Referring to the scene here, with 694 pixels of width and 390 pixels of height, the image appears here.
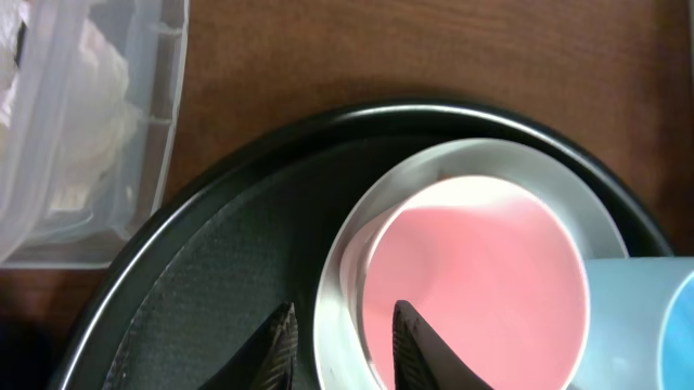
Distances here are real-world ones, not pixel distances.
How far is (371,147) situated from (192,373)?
14.4 centimetres

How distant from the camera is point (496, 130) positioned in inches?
7.78

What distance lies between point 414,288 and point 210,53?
163 mm

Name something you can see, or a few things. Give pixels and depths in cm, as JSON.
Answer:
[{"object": "pink cup", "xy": [472, 282], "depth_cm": 16.0}, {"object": "plate", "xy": [336, 293], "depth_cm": 17.5}]

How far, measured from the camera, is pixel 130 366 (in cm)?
16.1

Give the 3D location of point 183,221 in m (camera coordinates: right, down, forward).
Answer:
(-0.075, 0.012, 0.161)

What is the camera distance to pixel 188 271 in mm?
170

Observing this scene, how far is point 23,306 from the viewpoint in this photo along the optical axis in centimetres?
15.5

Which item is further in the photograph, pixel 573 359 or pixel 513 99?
pixel 513 99

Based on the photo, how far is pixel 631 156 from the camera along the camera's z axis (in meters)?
0.25

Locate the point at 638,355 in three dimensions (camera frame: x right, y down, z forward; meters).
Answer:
(0.101, 0.056, 0.121)

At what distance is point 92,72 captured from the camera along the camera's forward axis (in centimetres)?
13.9

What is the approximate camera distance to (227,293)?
6.85 inches

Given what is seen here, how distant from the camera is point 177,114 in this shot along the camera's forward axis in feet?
0.58

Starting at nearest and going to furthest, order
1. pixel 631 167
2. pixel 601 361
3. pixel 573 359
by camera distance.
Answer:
pixel 573 359, pixel 601 361, pixel 631 167

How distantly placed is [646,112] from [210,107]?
29.8 centimetres

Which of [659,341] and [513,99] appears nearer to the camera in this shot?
[659,341]
